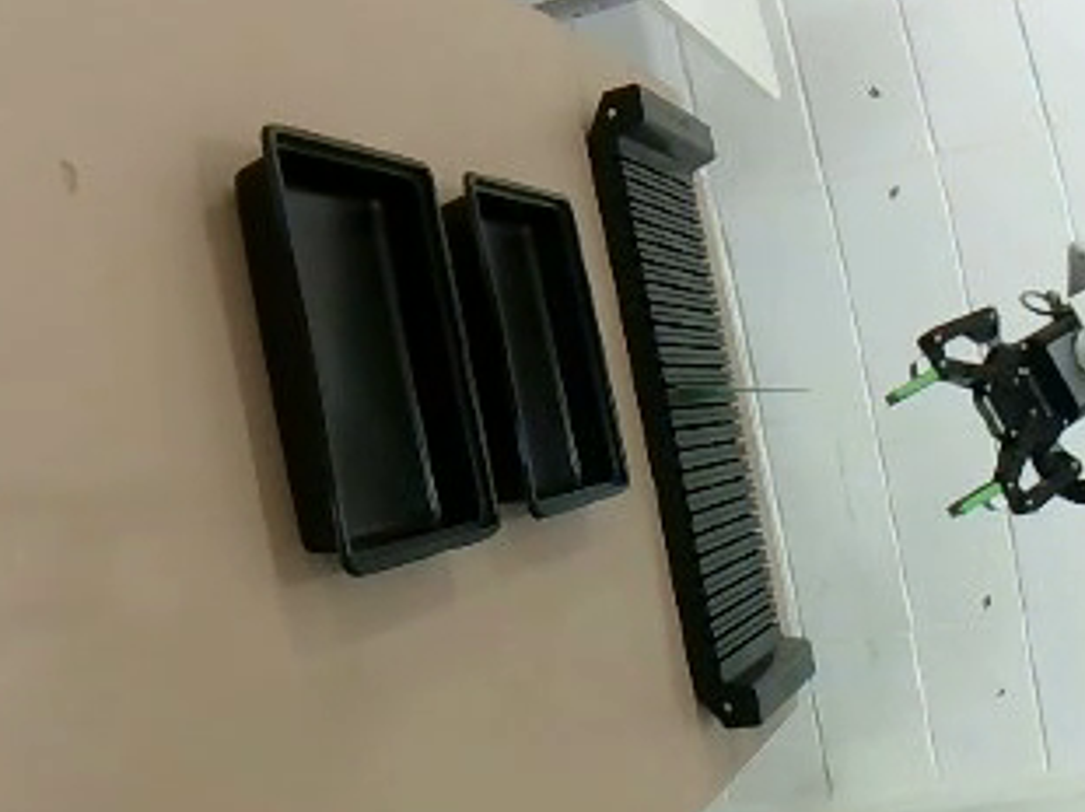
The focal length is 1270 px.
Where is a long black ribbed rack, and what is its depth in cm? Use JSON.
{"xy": [645, 141], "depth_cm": 90.1}
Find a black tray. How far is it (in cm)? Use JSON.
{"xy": [341, 218], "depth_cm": 56.9}
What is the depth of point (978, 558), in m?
2.021
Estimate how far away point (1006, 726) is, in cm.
205.2
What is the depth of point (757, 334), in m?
2.090
